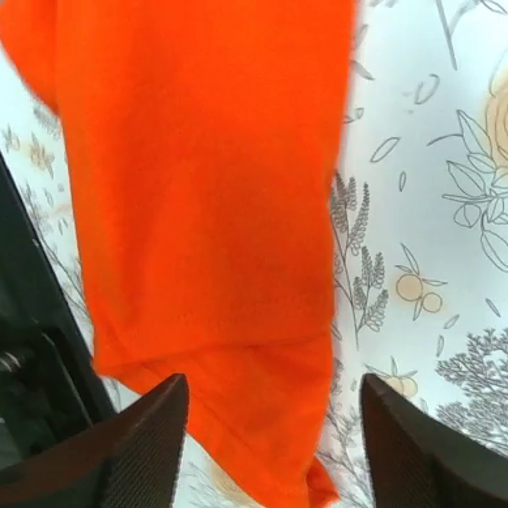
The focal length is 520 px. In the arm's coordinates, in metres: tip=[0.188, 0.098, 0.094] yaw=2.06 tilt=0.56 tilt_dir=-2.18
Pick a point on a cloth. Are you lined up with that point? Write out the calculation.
Cloth: at (200, 111)
Spot straight below the gripper: (323, 301)
Offset right in the image ≈ -0.051 m
Offset up in the image ≈ 0.075 m
Image right, in the arm's axes = (cos(yaw), sin(yaw)) = (cos(2.06), sin(2.06)) = (-0.470, 0.883)
Image up, in the arm's axes = (-sin(yaw), cos(yaw)) = (-0.883, -0.470)
Move = offset right × image right + offset up × image up = -0.051 × (-0.470, 0.883) + 0.075 × (-0.883, -0.470) = (-0.042, -0.080) m
Goal = tip + move = (0.188, 0.098) + (-0.042, -0.080) = (0.146, 0.018) m
Length of the move = √((-0.042)² + (-0.080)²) = 0.090 m
Lined up (within 0.02 m)? 0.090 ≥ 0.02, so no
